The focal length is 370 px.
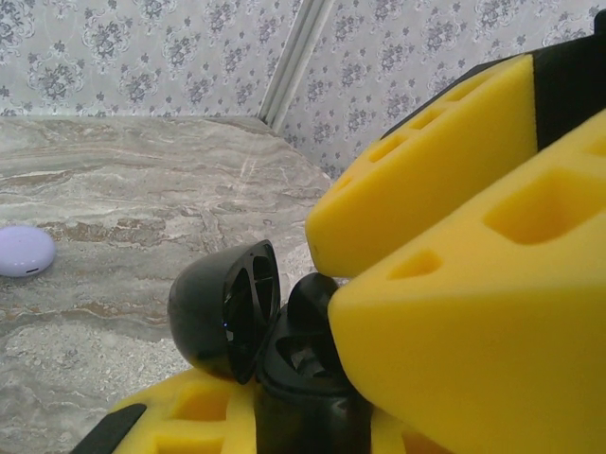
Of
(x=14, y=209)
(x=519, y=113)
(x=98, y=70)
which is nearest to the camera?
(x=519, y=113)

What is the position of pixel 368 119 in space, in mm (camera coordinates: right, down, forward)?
(119, -210, 722)

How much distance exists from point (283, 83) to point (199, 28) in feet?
0.786

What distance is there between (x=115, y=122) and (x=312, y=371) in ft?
1.889

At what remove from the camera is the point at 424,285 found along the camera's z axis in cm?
4.0

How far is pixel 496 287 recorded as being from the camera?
0.033 m

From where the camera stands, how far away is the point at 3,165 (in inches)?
15.08

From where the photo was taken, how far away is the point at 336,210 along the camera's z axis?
0.084 meters

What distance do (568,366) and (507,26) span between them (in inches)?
26.63

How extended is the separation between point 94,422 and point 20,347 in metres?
0.078

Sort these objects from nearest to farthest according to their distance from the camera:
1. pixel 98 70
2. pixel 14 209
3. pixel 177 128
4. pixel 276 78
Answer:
pixel 14 209
pixel 98 70
pixel 177 128
pixel 276 78

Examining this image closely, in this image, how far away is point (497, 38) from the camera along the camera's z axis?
0.568 m

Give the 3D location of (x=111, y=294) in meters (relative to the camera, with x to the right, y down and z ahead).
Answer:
(-0.172, 0.059, 0.324)

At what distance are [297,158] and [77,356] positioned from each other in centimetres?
51.9

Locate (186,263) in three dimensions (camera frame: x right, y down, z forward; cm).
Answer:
(-12.7, 3.8, 38.8)

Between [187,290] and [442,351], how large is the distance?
43 mm

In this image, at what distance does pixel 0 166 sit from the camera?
14.95 inches

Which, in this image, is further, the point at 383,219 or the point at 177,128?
the point at 177,128

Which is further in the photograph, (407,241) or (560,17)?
(560,17)

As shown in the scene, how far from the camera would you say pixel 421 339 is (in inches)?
1.53

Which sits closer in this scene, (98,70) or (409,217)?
(409,217)

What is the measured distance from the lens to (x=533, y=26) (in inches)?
21.21

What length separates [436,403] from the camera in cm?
4.1
